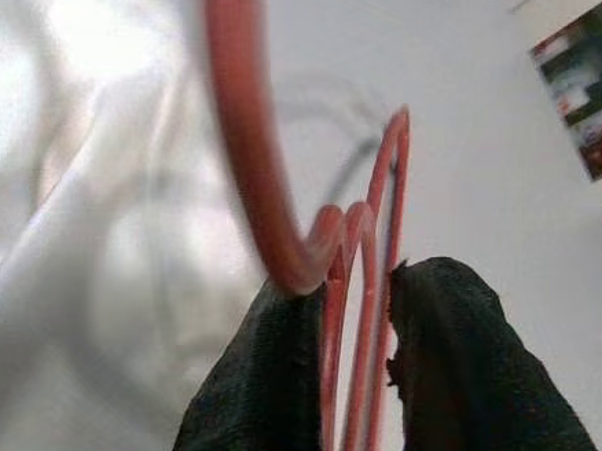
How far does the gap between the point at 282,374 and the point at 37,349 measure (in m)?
0.080

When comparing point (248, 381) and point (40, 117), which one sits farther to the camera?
point (40, 117)

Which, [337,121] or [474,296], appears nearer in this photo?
[474,296]

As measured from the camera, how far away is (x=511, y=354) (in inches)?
2.72

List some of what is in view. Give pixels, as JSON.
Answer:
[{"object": "thin red wire hanger", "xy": [360, 261]}]

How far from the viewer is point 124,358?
0.140 m

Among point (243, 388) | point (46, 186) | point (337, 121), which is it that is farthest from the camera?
point (337, 121)

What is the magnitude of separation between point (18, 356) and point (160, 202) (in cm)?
5.5

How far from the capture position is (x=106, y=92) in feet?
0.509

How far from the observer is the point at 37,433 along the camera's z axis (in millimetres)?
118

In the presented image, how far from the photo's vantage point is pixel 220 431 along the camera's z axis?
0.063 m

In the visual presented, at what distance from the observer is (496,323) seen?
0.246ft

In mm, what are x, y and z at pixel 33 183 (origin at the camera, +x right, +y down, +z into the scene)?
(-62, -10, 129)

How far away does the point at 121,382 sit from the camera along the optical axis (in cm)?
13.7

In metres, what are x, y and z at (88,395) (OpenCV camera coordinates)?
(-0.050, 0.040, 0.130)

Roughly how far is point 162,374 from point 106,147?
0.203 feet

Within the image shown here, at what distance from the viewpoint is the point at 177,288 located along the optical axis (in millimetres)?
157

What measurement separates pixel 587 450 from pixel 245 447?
3.8cm
